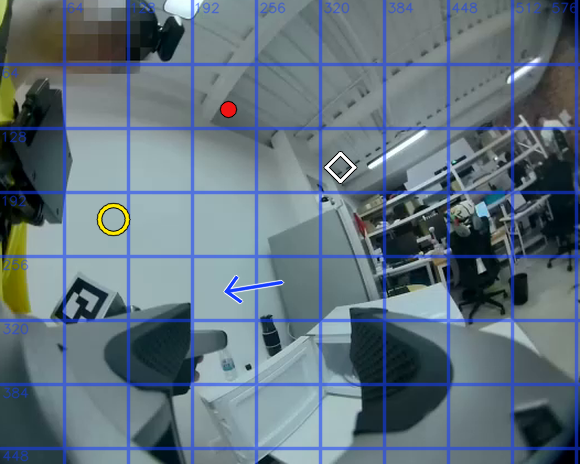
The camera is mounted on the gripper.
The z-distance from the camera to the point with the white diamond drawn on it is 345.5 cm.
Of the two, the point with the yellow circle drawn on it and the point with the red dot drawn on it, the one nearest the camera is the point with the yellow circle drawn on it.
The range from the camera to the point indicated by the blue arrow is 86.6 cm.
